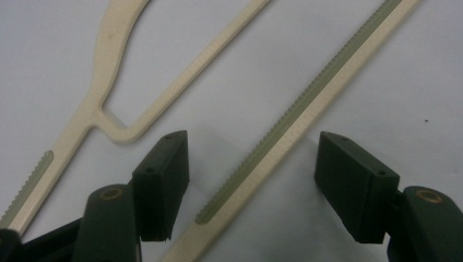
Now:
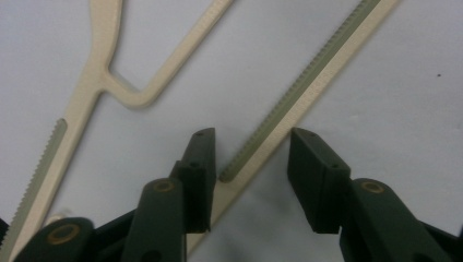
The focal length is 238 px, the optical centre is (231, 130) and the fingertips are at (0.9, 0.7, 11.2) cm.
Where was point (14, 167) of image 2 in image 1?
out of view
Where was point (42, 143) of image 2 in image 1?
[26, 174]
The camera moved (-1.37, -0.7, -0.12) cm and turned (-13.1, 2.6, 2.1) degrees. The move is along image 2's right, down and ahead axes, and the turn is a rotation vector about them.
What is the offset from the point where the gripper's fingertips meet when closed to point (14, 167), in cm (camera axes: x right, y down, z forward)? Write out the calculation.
Match in image 1: out of view, so can't triangulate
Depth by eye ≈ 11.8 cm
Right of the camera = (x - centre x) × depth / focal length = (14 - 231) × 11.8 / 238 = -10.8 cm
Down from the camera = (y - centre y) × depth / focal length = (167 - 130) × 11.8 / 238 = 1.8 cm
From the fingertips = (right, down, depth) - fingertips = (-10.8, 1.8, 11.8) - (0.9, 0.7, 11.2) = (-11.7, 1.1, 0.6) cm
Between the fingers? no
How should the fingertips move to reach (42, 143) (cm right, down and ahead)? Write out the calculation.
Match in image 1: (26, 174)
Lens distortion: small
With the camera's turn undone = (26, 174) rotated by (13.1, -2.6, -2.1) degrees = (12, 128)
Shift in x = 12 - 42 = -30 px
Pixels from centre = 12 - 231 = -219 px
Depth = (focal length × move right - pixels from centre × move ahead) / shift = (238 × (-1.37) - (-219) × (-0.12)) / (-30) = (-326.06 - 26.28) / (-30) = -352.34 / (-30) = 11.7 cm
Right of the camera = (x - centre x) × depth / focal length = (42 - 231) × 11.7 / 238 = -9.3 cm
Down from the camera = (y - centre y) × depth / focal length = (143 - 130) × 11.7 / 238 = 0.6 cm
From the fingertips = (right, down, depth) - fingertips = (-9.3, 0.6, 11.7) - (0.9, 0.7, 11.2) = (-10.2, -0.1, 0.5) cm
Between the fingers? no
